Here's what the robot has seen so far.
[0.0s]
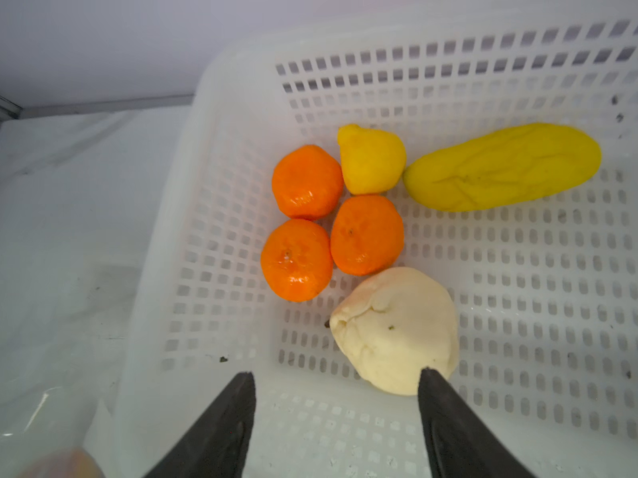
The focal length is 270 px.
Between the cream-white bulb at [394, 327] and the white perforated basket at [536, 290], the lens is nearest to the cream-white bulb.
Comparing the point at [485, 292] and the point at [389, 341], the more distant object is the point at [485, 292].
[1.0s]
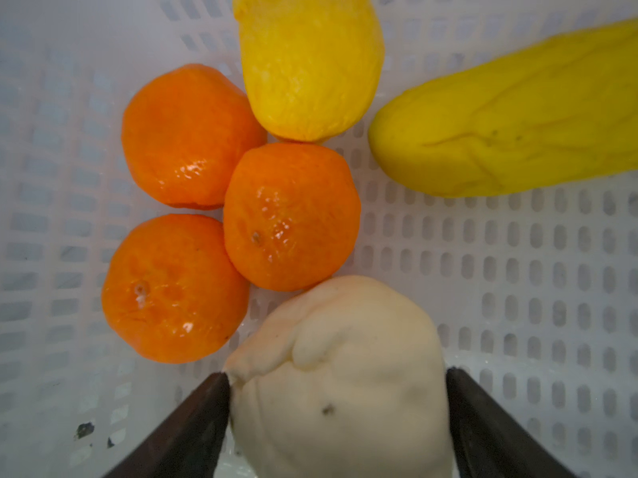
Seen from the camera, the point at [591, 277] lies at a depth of 0.112 metres.
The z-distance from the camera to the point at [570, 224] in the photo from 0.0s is 0.190 metres.
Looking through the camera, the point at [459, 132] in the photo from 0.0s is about 0.205 metres away.
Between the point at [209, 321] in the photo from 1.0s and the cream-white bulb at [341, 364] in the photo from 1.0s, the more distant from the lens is the point at [209, 321] in the photo from 1.0s.
